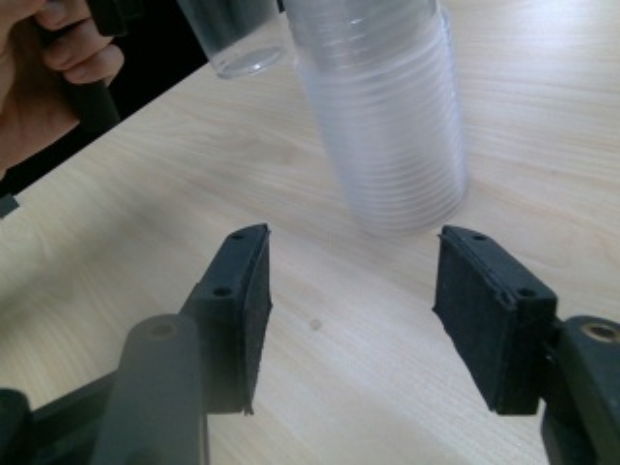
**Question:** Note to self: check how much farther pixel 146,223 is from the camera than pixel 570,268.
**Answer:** 5.6 inches

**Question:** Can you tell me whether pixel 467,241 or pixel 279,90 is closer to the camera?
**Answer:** pixel 467,241

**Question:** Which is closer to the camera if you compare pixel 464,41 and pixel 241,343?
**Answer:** pixel 241,343

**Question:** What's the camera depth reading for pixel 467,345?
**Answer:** 3.5 inches

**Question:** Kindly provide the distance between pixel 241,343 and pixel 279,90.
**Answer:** 14.6 inches

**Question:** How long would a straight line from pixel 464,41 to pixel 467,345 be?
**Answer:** 13.2 inches

